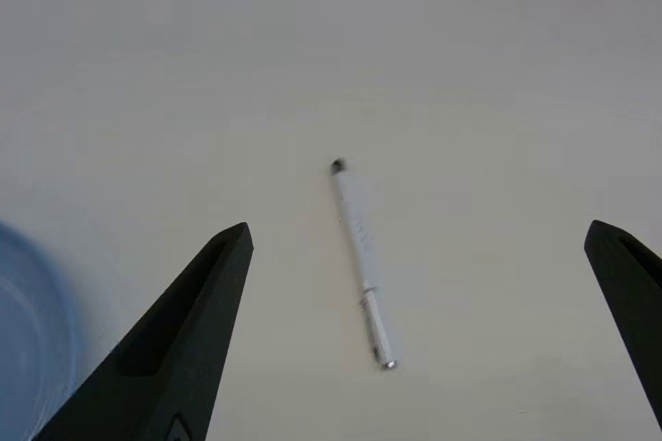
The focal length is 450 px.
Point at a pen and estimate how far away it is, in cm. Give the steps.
Location: (349, 202)
Opposite edges: (340, 159), (387, 368)
Size in pixels = √((387 − 340)² + (368 − 159)²) = 214 px
Actual size ≈ 14.4 cm
Distance = focal length × actual size / size in pixels = 450 × 14.4 / 214 = 30.3 cm
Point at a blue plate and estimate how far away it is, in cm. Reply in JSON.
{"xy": [9, 315], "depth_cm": 24.8}
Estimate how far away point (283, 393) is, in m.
0.257
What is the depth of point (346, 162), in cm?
31.2
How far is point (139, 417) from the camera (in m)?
0.065
